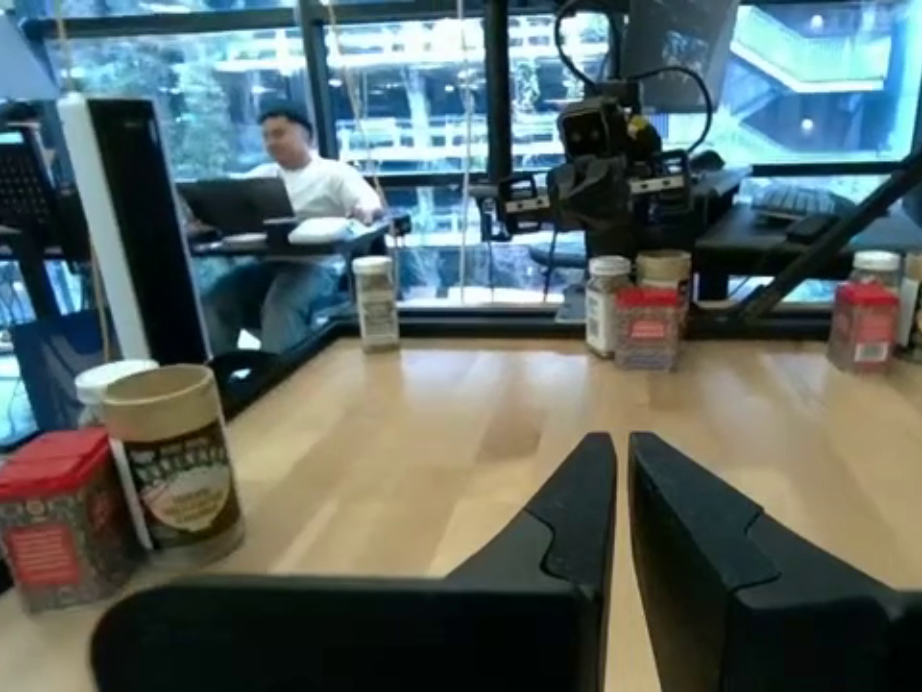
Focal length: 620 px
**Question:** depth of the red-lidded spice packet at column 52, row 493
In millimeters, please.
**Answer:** About 323mm from the camera.

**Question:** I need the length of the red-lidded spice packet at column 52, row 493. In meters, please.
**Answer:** close to 0.095m

